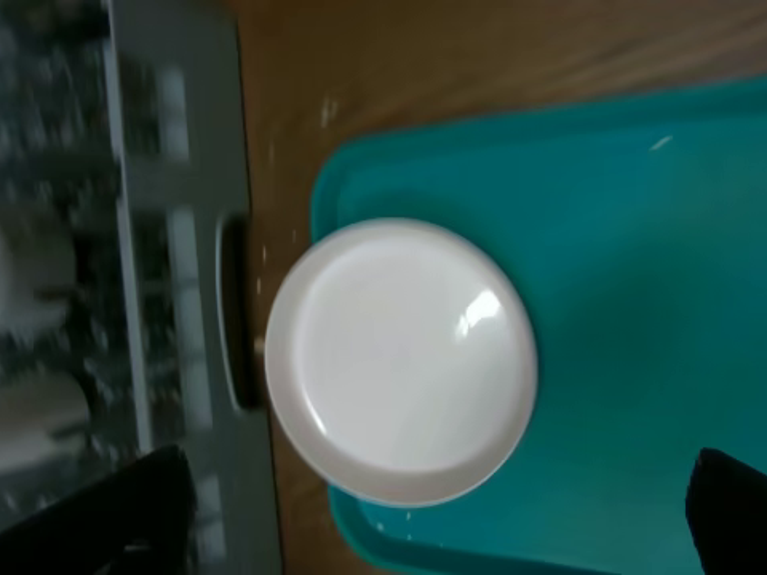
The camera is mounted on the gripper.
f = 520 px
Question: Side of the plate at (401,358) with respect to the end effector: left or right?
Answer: left

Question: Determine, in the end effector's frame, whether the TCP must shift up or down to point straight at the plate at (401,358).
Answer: down

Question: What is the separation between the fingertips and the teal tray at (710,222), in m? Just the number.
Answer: 0.258

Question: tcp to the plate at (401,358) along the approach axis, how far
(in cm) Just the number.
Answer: 23.3

